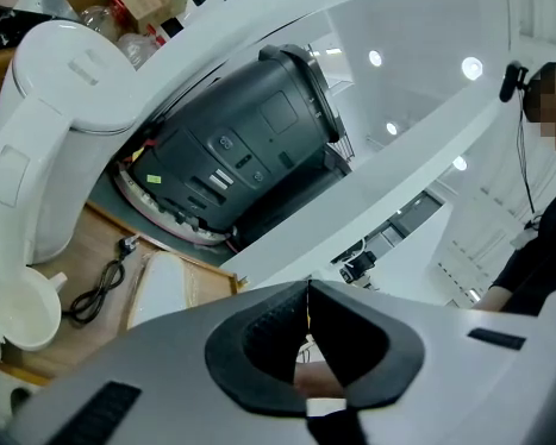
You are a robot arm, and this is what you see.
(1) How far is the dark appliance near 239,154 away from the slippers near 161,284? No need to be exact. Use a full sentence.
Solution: From the dark appliance near 239,154 to the slippers near 161,284 it is 59 centimeters.
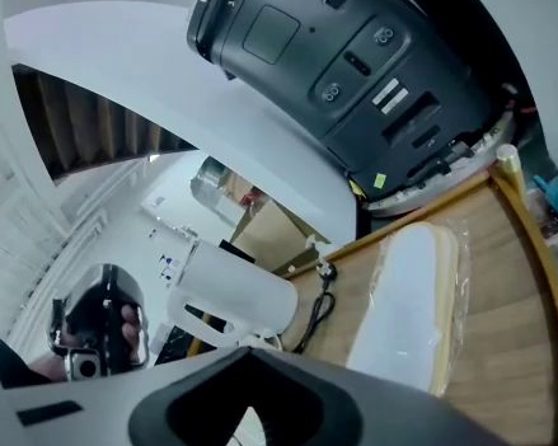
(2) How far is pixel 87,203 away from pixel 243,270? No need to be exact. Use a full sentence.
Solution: From pixel 87,203 to pixel 243,270 it is 310 centimeters.
